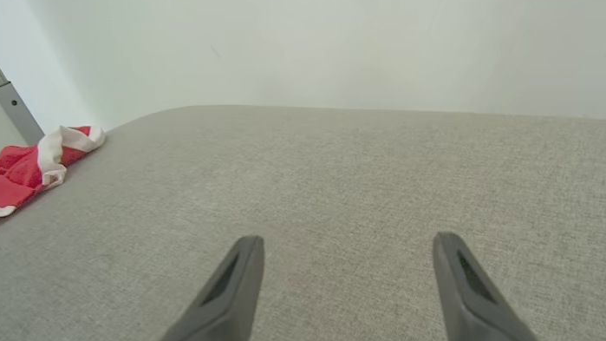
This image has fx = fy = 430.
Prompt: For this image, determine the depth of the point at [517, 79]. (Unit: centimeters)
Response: about 47.3 cm

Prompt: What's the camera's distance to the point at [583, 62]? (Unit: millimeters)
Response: about 422 mm

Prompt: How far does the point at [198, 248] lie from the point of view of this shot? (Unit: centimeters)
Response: about 23.9 cm

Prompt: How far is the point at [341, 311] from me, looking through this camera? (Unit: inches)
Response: about 6.6 in

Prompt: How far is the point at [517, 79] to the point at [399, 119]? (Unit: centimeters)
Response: about 22.0 cm

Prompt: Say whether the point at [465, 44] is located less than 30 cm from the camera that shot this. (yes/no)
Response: no

